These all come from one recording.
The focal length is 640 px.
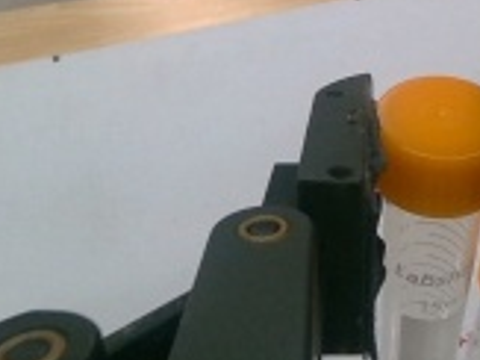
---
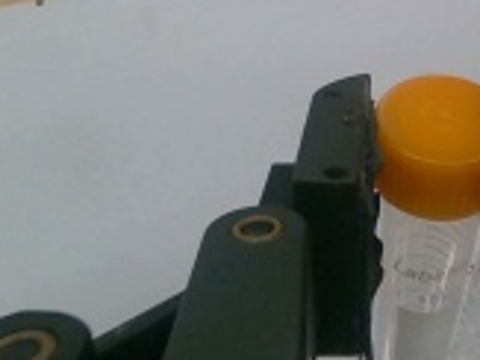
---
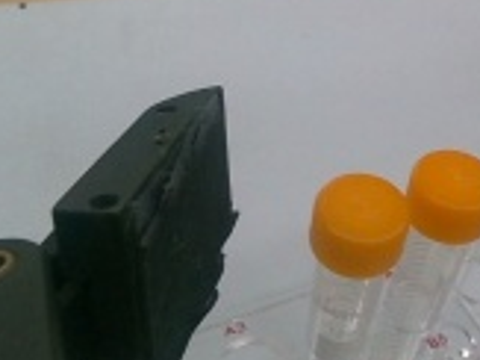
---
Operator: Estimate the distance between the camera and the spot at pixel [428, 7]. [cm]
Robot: approximately 42.9 cm
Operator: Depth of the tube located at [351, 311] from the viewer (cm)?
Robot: approximately 14.8 cm
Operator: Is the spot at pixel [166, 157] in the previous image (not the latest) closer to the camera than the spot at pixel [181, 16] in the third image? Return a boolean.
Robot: true
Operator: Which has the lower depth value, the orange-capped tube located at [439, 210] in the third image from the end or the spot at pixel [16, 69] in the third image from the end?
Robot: the orange-capped tube located at [439, 210] in the third image from the end
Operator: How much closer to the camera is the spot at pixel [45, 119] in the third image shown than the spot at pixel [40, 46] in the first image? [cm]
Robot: 11.1 cm
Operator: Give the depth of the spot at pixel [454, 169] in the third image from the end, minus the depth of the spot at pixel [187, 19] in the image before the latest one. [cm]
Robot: -26.8 cm
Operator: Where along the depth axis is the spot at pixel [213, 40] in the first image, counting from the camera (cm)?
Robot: approximately 40.5 cm
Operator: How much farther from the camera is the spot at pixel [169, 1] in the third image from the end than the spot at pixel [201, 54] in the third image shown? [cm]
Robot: 10.3 cm
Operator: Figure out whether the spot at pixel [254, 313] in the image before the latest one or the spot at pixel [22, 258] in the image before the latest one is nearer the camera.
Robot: the spot at pixel [254, 313] in the image before the latest one
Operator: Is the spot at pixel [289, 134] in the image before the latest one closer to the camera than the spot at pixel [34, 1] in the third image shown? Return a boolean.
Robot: true
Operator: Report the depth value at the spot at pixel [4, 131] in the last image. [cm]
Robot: approximately 32.6 cm
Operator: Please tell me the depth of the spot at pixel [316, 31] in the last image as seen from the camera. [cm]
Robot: approximately 40.1 cm
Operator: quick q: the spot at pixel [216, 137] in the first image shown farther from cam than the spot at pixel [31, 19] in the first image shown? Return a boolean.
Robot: false
